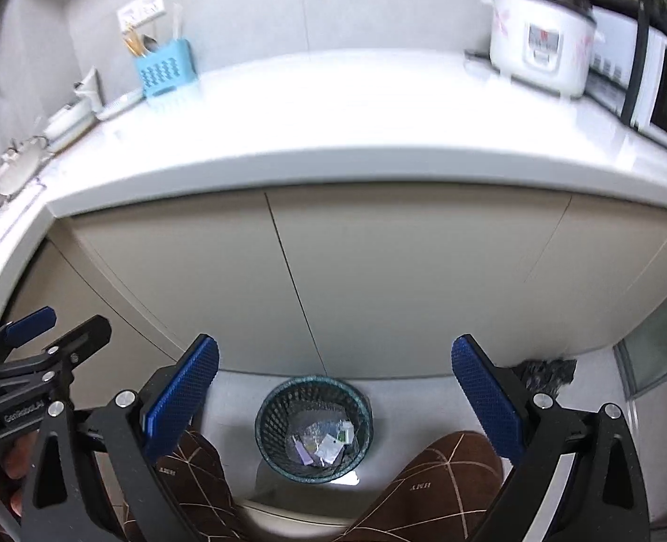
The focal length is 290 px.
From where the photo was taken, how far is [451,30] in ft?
1.620

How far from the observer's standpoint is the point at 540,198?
27.9 cm

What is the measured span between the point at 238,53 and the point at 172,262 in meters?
0.578

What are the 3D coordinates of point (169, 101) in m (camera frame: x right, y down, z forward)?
(-0.360, -0.364, 0.481)

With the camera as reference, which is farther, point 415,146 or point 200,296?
point 200,296

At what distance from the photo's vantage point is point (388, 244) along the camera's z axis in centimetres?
36.9

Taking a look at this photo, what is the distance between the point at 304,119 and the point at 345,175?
9.2 cm

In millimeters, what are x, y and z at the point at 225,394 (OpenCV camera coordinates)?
(-388, 446, 929)

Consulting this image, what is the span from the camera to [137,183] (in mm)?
281

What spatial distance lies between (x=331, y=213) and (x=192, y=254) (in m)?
0.231

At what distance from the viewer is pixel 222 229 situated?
36.4 centimetres

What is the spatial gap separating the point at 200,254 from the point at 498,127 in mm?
439

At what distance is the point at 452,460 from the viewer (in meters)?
0.332

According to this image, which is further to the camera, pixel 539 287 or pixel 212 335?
pixel 212 335

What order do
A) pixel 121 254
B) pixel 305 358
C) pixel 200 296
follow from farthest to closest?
1. pixel 305 358
2. pixel 200 296
3. pixel 121 254

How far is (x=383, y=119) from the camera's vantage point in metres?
0.277

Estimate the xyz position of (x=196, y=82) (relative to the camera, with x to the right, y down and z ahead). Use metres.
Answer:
(-0.357, -0.480, 0.569)

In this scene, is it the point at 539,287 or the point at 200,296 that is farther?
the point at 200,296

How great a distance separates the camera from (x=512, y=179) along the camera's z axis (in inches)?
9.90

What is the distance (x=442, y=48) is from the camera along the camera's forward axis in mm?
540

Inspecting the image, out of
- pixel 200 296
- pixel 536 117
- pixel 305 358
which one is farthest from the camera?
pixel 305 358

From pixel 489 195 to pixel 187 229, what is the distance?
0.389 m

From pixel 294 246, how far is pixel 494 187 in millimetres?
261
